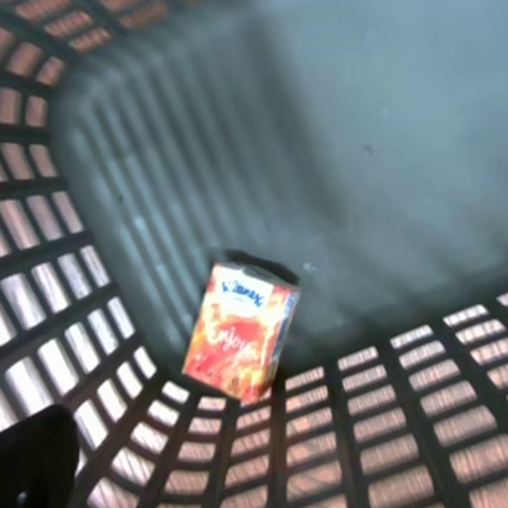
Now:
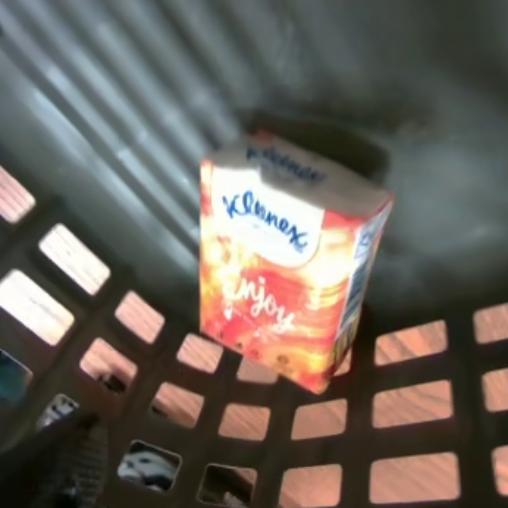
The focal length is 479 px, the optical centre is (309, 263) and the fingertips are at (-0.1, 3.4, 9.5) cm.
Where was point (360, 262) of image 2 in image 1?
[285, 315]
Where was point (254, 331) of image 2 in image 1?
[223, 361]
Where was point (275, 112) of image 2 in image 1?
[248, 252]
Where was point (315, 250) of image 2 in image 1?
[266, 305]
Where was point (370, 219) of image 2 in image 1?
[293, 292]
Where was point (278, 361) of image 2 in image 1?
[232, 383]
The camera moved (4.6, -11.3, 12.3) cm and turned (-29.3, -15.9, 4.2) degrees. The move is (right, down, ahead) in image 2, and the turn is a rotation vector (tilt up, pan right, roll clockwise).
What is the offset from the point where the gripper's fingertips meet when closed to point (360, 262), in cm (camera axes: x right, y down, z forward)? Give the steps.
Same point in image 1: (285, 315)
Lens distortion: small
Corrected for the turn = (285, 315) rotated by (29.3, 15.9, -4.2) degrees = (421, 51)
Parallax in y = 51 − 262 = -211 px
Pixels from centre = 51 − 263 = -212 px
Depth = (focal length × move down − pixels from centre × move ahead) / parallax = (479 × (-11.3) − (-212) × 12.3) / (-211) = (-5412.7 − (-2607.6)) / (-211) = -2805.1 / (-211) = 13.3 cm
Right of the camera = (x − centre x) × depth / focal length = (360 − 309) × 13.3 / 479 = 1.4 cm
Down from the camera = (y − centre y) × depth / focal length = (262 − 263) × 13.3 / 479 = 0.0 cm
From the fingertips = (right, down, depth) − fingertips = (1.4, 0.0, 13.3) − (-0.1, 3.4, 9.5) = (1.5, -3.4, 3.8) cm
Between the fingers? no
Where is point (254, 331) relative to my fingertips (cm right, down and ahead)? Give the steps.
Same point in image 1: (223, 361)
Lens distortion: small
Corrected for the turn = (223, 361) rotated by (29.3, 15.9, -4.2) degrees = (358, 110)
Parallax in y = 110 − 331 = -221 px
Pixels from centre = 110 − 263 = -153 px
Depth = (focal length × move down − pixels from centre × move ahead) / parallax = (479 × (-11.3) − (-153) × 12.3) / (-221) = (-5412.7 − (-1881.9)) / (-221) = -3530.8 / (-221) = 16.0 cm
Right of the camera = (x − centre x) × depth / focal length = (254 − 309) × 16.0 / 479 = -1.8 cm
Down from the camera = (y − centre y) × depth / focal length = (331 − 263) × 16.0 / 479 = 2.3 cm
From the fingertips = (right, down, depth) − fingertips = (-1.8, 2.3, 16.0) − (-0.1, 3.4, 9.5) = (-1.7, -1.1, 6.5) cm
Between the fingers? no
